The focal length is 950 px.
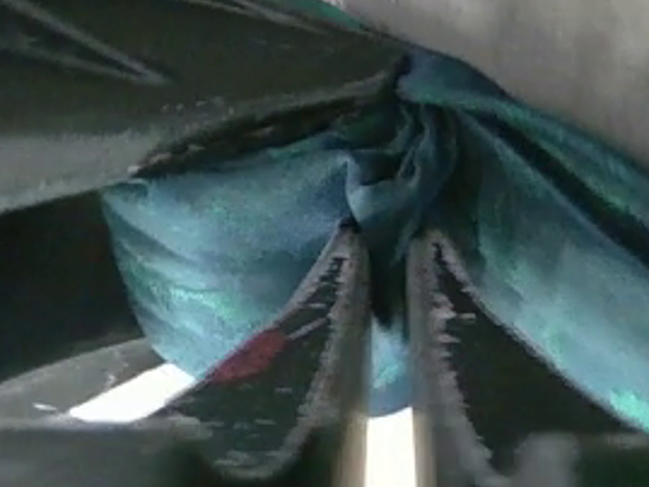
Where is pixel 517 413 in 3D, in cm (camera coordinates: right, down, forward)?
(1.7, 1.5, 8.6)

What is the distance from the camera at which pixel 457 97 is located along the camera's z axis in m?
0.139

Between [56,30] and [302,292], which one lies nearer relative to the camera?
[302,292]

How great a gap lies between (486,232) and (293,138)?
0.035m

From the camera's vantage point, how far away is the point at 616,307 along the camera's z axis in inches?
5.32

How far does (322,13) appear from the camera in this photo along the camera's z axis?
0.160 metres

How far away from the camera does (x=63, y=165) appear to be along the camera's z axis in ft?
0.442

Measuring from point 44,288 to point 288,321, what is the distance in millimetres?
75

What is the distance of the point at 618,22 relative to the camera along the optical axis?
11.4 centimetres

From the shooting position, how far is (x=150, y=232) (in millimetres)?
156

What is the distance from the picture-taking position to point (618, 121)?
12.5 cm

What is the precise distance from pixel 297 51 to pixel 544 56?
0.130 feet

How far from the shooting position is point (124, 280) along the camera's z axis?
16.9cm

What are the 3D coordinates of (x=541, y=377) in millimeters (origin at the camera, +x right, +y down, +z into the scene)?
(21, 13, 93)

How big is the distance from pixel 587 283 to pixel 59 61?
0.087 m

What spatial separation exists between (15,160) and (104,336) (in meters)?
0.044

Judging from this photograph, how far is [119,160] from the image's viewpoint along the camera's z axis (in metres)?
0.137

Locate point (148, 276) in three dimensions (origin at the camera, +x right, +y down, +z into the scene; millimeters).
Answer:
(-29, 5, 161)
